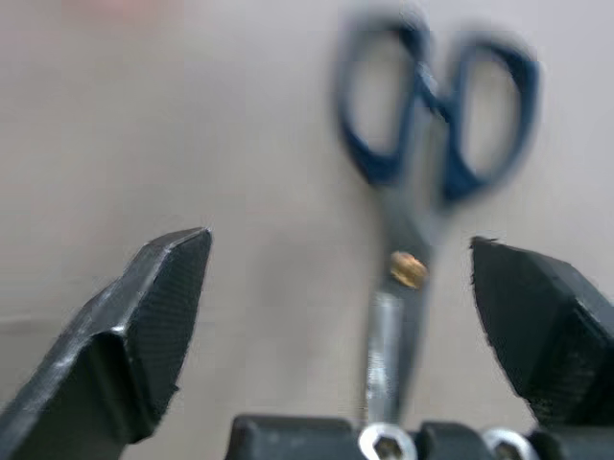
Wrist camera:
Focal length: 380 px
what depth is the blue-handled scissors seen at 421,192 at
If it isn't there, say 'unknown'.
Seen from the camera, the blue-handled scissors seen at 421,192 lies at a depth of 14.5 centimeters.
